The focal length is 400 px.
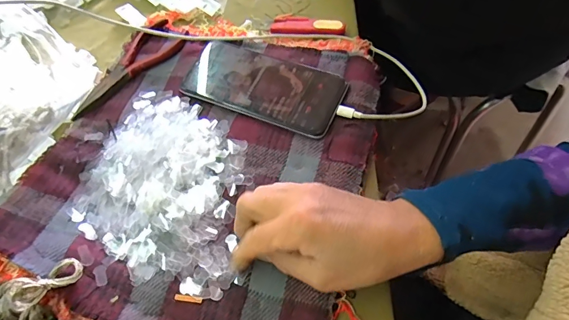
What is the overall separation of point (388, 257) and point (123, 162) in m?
0.245

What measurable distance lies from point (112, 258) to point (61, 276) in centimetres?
3.8

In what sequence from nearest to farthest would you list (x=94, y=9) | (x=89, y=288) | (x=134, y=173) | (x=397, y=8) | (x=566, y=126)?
(x=89, y=288) < (x=134, y=173) < (x=94, y=9) < (x=397, y=8) < (x=566, y=126)

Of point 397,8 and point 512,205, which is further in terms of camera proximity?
point 397,8

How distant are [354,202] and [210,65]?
224 mm

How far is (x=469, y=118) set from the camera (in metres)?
0.840

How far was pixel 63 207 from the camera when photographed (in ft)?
1.142

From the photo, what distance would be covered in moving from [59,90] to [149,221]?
210 mm

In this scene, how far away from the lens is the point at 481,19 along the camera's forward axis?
608mm

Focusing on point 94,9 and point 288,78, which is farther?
point 94,9

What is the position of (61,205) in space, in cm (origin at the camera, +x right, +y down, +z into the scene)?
(-19.5, 4.0, 34.9)

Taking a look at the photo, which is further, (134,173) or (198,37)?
(198,37)

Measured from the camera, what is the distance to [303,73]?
0.402 metres

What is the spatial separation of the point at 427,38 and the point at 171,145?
1.481ft

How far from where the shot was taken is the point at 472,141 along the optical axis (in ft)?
4.102

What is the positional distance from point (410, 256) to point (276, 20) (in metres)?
0.325

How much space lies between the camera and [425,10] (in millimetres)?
617

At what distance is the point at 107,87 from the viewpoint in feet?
1.393

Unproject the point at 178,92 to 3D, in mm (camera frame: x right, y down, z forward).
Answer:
(-110, -70, 415)

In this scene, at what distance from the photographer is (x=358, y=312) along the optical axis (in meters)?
0.304

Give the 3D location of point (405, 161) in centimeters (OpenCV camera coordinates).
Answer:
(36.1, 0.6, 119.1)

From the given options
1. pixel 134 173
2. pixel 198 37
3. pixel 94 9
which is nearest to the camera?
pixel 134 173

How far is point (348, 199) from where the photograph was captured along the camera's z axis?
0.948ft
